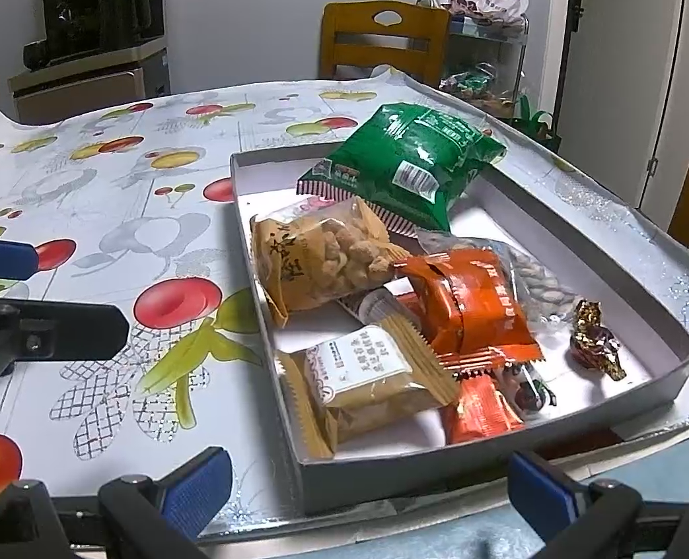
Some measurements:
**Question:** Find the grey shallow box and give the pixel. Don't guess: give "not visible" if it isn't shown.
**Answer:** (403, 481)

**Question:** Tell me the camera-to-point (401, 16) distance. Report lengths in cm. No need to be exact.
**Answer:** 132 centimetres

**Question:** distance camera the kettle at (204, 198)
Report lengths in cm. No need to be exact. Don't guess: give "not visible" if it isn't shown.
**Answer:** not visible

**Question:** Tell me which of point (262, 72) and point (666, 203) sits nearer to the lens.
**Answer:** Point (262, 72)

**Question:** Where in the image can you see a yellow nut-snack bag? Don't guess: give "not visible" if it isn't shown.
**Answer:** (324, 257)

